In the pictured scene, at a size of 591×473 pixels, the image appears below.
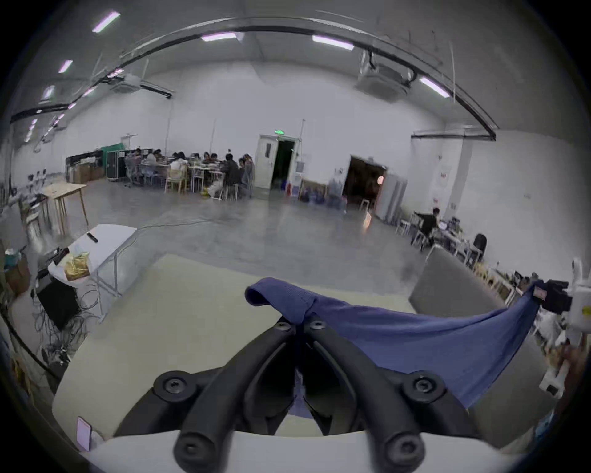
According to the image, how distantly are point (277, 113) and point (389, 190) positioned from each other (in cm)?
487.0

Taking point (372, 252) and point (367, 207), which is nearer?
point (372, 252)

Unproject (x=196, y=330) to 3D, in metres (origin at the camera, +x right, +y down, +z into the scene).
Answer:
(-0.464, 0.436, 0.658)

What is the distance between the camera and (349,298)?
110.9 centimetres

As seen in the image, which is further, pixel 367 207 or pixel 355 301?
pixel 367 207

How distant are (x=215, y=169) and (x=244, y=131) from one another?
256.1cm

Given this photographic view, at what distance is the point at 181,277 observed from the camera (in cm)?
92.9

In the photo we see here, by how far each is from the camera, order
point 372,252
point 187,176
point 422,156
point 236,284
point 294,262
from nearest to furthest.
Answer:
1. point 236,284
2. point 294,262
3. point 372,252
4. point 187,176
5. point 422,156

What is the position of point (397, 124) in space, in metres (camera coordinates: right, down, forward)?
(3.921, -4.323, 5.107)

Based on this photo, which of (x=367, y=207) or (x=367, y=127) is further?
(x=367, y=207)

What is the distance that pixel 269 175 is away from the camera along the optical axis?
6.288m

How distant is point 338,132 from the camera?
17.832ft

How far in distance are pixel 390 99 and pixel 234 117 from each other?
514.4 centimetres

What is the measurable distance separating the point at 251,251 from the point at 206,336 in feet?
5.837

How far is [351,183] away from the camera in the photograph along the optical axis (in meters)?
6.504

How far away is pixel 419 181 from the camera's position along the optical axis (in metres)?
5.911

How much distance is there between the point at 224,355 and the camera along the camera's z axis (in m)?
0.594

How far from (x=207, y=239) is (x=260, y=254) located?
0.847 metres

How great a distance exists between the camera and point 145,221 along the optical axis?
7.647ft

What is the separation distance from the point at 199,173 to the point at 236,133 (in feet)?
7.729

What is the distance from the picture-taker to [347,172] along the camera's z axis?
19.767 ft

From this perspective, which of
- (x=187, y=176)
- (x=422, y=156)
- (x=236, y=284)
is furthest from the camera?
(x=422, y=156)

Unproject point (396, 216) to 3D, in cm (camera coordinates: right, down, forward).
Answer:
(368.2, -75.0, 574.6)
